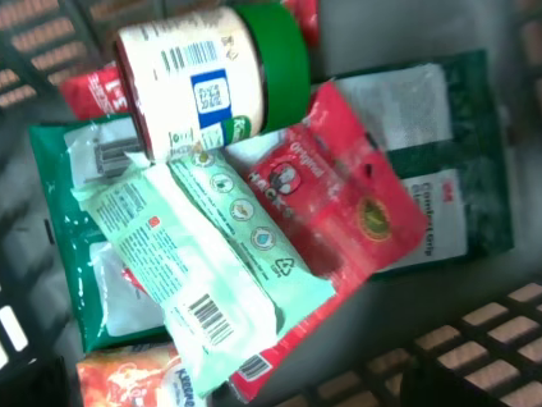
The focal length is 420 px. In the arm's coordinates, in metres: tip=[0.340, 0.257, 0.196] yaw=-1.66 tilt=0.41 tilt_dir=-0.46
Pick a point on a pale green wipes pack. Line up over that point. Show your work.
Pale green wipes pack: pixel (179, 256)
Where the gripper would land: (194, 282)
Error right in the picture ≈ -0.007 m
Error up in the picture ≈ 0.012 m
Picture right, in the arm's axes = (cos(yaw), sin(yaw)) = (cos(-1.66), sin(-1.66)) = (-0.089, -0.996)
Picture up, in the arm's axes = (-sin(yaw), cos(yaw)) = (0.996, -0.089)
Move = error right × picture right + error up × picture up = -0.007 × (-0.089, -0.996) + 0.012 × (0.996, -0.089) = (0.013, 0.006) m
Goal = tip + move = (0.340, 0.257) + (0.013, 0.006) = (0.353, 0.263) m
Length of the move = √(0.013² + 0.006²) = 0.014 m
Lined up to begin with (within 0.02 m)? 0.014 < 0.02, so yes
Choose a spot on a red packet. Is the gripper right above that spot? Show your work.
Red packet: pixel (91, 90)
Where the gripper would land: (194, 282)
Error right in the picture ≈ -0.054 m
Error up in the picture ≈ 0.103 m
Picture right, in the arm's axes = (cos(yaw), sin(yaw)) = (cos(-1.66), sin(-1.66)) = (-0.089, -0.996)
Picture up, in the arm's axes = (-sin(yaw), cos(yaw)) = (0.996, -0.089)
Move = error right × picture right + error up × picture up = -0.054 × (-0.089, -0.996) + 0.103 × (0.996, -0.089) = (0.107, 0.045) m
Goal = tip + move = (0.340, 0.257) + (0.107, 0.045) = (0.447, 0.302) m
Length of the move = √(0.107² + 0.045²) = 0.116 m
Lined up (within 0.02 m)? 0.116 ≥ 0.02, so no
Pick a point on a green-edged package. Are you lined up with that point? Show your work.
Green-edged package: pixel (124, 321)
Where the gripper would land: (194, 282)
Error right in the picture ≈ -0.039 m
Error up in the picture ≈ -0.035 m
Picture right, in the arm's axes = (cos(yaw), sin(yaw)) = (cos(-1.66), sin(-1.66)) = (-0.089, -0.996)
Picture up, in the arm's axes = (-sin(yaw), cos(yaw)) = (0.996, -0.089)
Move = error right × picture right + error up × picture up = -0.039 × (-0.089, -0.996) + (-0.035) × (0.996, -0.089) = (-0.031, 0.042) m
Goal = tip + move = (0.340, 0.257) + (-0.031, 0.042) = (0.309, 0.299) m
Length of the move = √((-0.031)² + 0.042²) = 0.052 m
Lined up (within 0.02 m)? 0.052 ≥ 0.02, so no
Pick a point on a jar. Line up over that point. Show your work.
Jar: pixel (212, 63)
Where the gripper would land: (194, 282)
Error right in the picture ≈ 0.008 m
Error up in the picture ≈ 0.103 m
Picture right, in the arm's axes = (cos(yaw), sin(yaw)) = (cos(-1.66), sin(-1.66)) = (-0.089, -0.996)
Picture up, in the arm's axes = (-sin(yaw), cos(yaw)) = (0.996, -0.089)
Move = error right × picture right + error up × picture up = 0.008 × (-0.089, -0.996) + 0.103 × (0.996, -0.089) = (0.102, -0.017) m
Goal = tip + move = (0.340, 0.257) + (0.102, -0.017) = (0.442, 0.240) m
Length of the move = √(0.102² + (-0.017)²) = 0.103 m
Lined up to begin with (within 0.02 m)? 0.103 ≥ 0.02, so no
